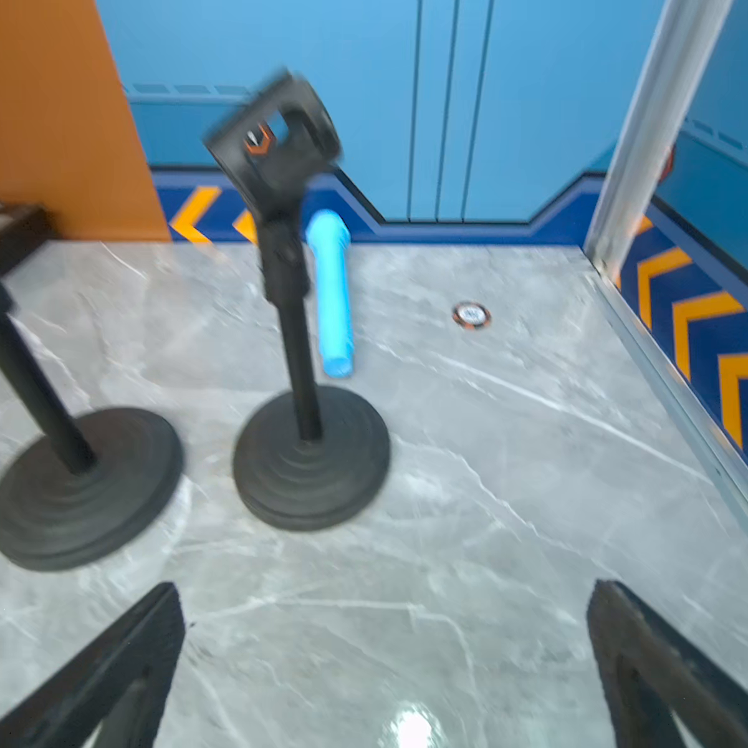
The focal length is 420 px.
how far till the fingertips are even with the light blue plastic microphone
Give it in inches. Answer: 16.3 in
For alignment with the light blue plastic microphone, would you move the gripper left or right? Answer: left
